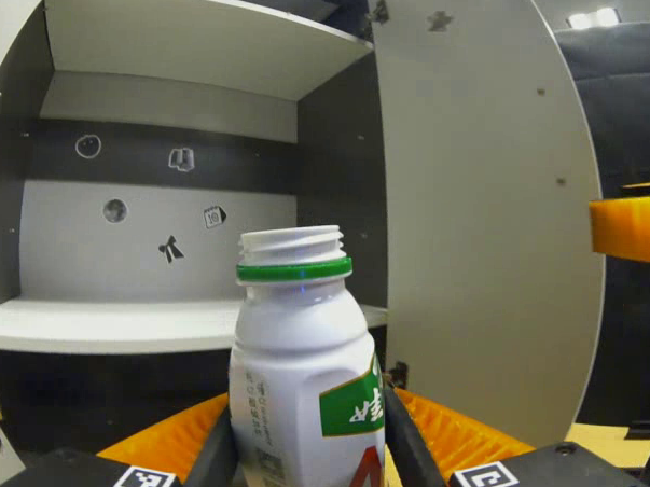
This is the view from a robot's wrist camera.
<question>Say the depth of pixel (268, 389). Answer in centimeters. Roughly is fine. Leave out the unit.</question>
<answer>10</answer>
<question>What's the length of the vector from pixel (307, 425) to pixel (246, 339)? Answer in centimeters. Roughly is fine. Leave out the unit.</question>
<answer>4</answer>
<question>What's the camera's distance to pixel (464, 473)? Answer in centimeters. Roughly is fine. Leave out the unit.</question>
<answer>7</answer>
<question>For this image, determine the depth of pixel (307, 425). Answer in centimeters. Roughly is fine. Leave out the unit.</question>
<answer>10</answer>
